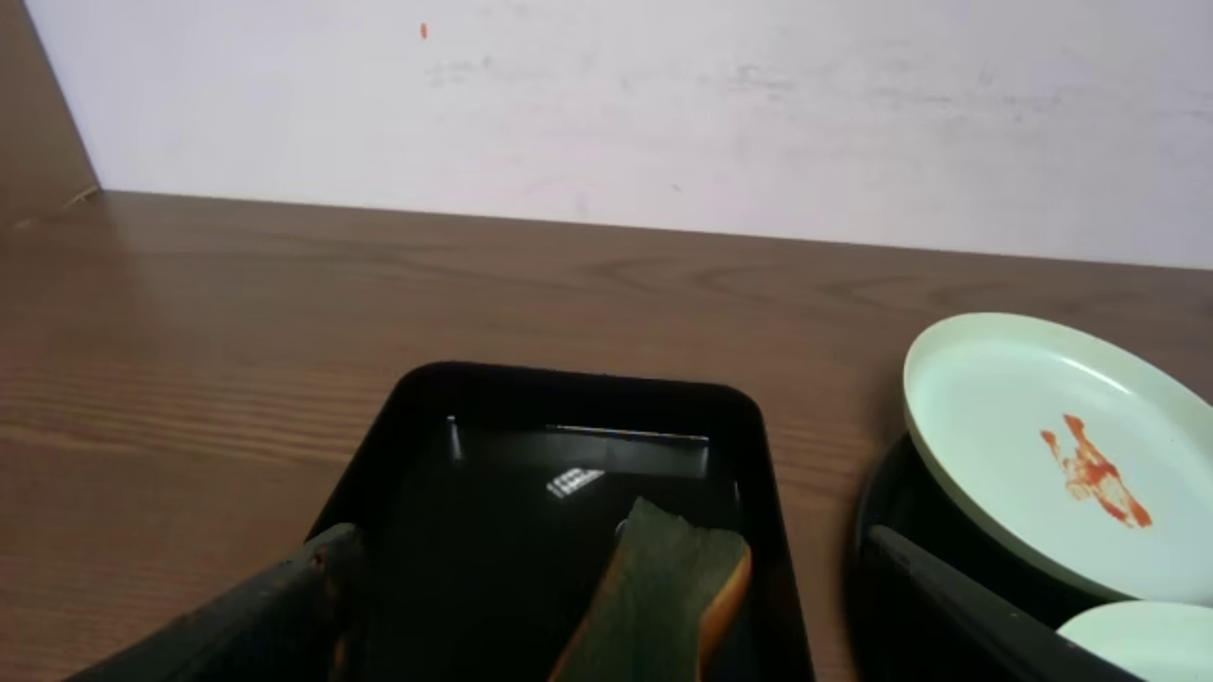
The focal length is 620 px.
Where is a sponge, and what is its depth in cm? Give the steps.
Position in the image: (662, 588)
Endpoints: (599, 586), (710, 638)
Apparent span = sqrt((710 - 599)**2 + (638 - 586)**2) = 123 px
Actual span ~ 4.8 cm
Distance = focal length * actual span / apparent span = 620 * 4.8 / 123 = 24.2 cm
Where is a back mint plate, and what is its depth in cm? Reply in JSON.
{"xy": [1062, 455], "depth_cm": 33.1}
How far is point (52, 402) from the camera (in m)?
0.36
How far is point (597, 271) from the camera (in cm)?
53.0
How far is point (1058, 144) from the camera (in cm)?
53.5
